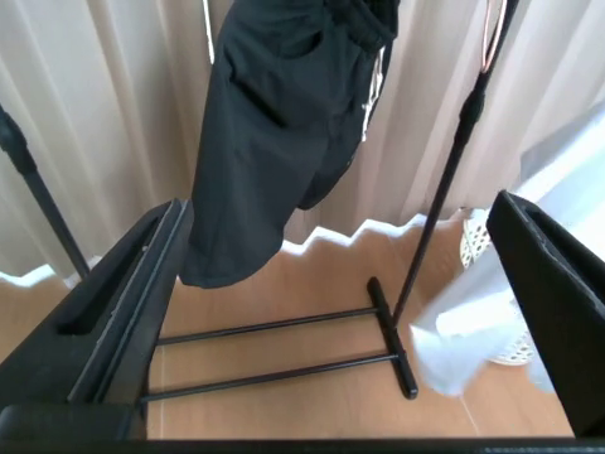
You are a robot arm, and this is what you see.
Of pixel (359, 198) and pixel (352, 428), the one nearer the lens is pixel (352, 428).
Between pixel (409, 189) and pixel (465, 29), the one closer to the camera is pixel (465, 29).
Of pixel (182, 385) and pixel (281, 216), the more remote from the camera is pixel (182, 385).
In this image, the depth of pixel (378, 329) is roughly 1321 mm.
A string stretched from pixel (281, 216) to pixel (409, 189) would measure 857 mm.
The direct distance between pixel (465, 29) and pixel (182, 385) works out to 1227 mm.
